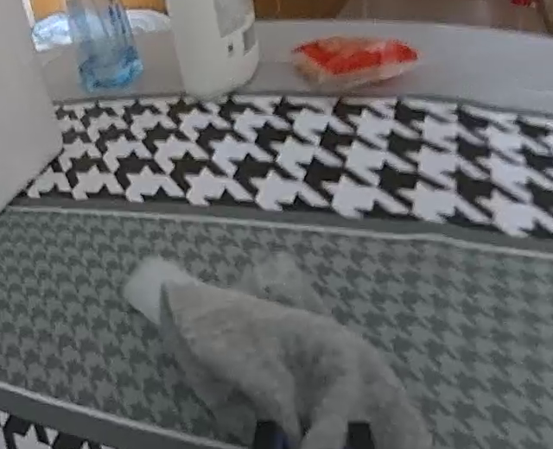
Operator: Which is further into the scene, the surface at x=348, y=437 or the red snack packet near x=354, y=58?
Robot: The red snack packet near x=354, y=58.
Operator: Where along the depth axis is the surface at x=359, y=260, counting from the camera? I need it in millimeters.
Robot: 207 millimeters.
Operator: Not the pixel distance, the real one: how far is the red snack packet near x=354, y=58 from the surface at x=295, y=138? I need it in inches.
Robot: 2.9 inches.
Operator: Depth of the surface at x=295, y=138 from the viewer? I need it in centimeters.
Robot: 28.9 centimeters.
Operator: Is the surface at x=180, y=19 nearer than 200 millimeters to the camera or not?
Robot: Nope.
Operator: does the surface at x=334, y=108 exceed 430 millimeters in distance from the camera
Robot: Nope.
